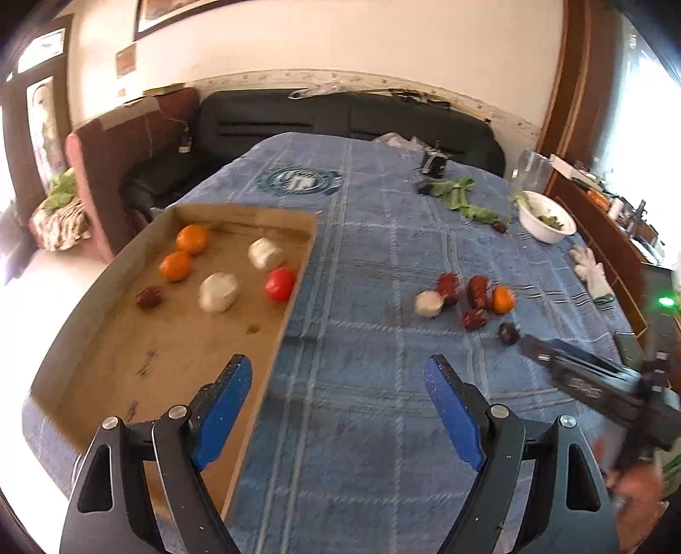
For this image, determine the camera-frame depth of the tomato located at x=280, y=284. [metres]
Maybe 0.225 meters.

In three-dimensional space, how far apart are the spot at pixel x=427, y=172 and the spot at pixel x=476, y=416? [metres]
About 0.569 meters, straight-line.

